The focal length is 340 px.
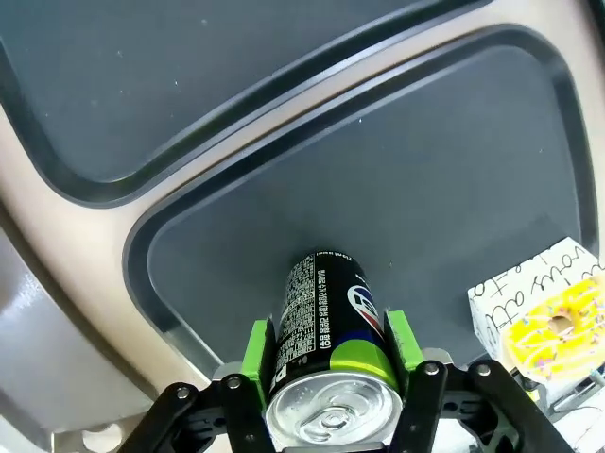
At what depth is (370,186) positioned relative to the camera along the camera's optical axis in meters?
0.202

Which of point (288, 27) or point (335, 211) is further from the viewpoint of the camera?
point (335, 211)

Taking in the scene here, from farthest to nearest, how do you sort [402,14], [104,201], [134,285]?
[134,285], [104,201], [402,14]

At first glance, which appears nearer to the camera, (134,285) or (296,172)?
(296,172)

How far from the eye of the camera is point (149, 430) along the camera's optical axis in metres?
0.083

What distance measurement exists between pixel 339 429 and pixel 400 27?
0.199 meters

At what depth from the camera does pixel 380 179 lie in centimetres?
20.1

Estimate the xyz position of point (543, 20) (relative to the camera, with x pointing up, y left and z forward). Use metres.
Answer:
(0.145, -0.165, 0.159)

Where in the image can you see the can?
[321,298]

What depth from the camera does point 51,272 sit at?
214mm

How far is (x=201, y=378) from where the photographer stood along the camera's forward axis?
0.258 meters

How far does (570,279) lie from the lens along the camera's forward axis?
7.67 inches

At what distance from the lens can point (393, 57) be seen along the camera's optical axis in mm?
174

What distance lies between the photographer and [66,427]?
0.972 feet

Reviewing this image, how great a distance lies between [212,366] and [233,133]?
0.583 ft

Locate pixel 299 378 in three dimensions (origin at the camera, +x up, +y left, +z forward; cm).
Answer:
(-4.8, 0.1, 10.5)

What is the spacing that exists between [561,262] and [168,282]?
0.292m
